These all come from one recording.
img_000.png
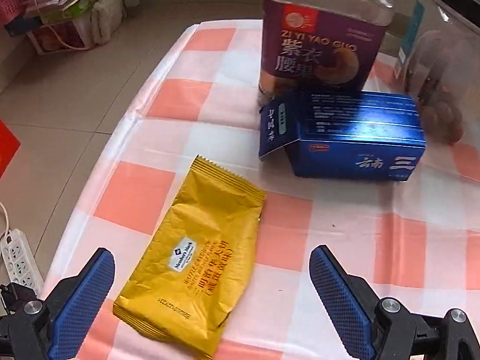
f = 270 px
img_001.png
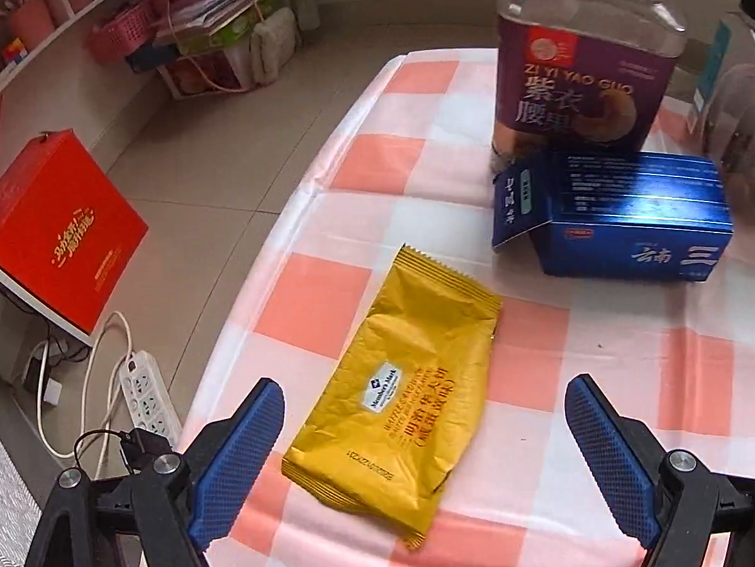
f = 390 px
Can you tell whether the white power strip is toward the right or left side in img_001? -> Left
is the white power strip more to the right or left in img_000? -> Left
